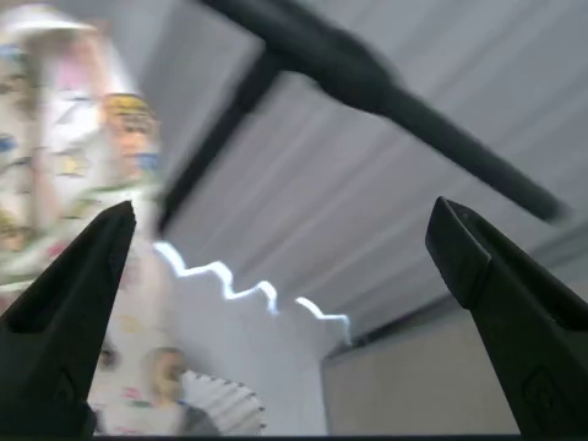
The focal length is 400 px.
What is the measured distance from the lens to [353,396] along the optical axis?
4.702 ft

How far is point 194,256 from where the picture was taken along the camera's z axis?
1337 millimetres

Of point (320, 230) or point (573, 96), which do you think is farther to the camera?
point (320, 230)

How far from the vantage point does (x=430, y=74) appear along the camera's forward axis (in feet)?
2.942

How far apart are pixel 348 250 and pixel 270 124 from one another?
592mm

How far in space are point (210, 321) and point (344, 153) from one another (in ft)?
2.439

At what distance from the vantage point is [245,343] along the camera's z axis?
1405 millimetres

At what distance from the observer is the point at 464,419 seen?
1146mm

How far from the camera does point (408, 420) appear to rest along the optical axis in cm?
125.6

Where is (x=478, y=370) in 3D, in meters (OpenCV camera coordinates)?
(0.516, 0.424, 1.168)

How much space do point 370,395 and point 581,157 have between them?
950mm

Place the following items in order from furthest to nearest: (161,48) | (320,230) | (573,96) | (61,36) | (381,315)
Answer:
(381,315), (320,230), (573,96), (161,48), (61,36)

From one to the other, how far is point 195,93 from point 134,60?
0.142 metres

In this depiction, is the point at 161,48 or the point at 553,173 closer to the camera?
the point at 161,48

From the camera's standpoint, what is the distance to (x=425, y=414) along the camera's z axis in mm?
1229

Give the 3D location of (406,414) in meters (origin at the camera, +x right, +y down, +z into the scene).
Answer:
(0.346, 0.608, 1.271)

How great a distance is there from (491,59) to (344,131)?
341 mm

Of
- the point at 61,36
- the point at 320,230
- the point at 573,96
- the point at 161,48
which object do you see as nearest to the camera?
the point at 61,36

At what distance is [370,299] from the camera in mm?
1638

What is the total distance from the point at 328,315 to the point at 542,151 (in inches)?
39.12

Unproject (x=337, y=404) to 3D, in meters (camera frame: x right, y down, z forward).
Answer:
(0.154, 0.673, 1.461)

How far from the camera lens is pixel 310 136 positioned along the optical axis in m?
0.974

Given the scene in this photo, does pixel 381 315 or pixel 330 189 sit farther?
pixel 381 315
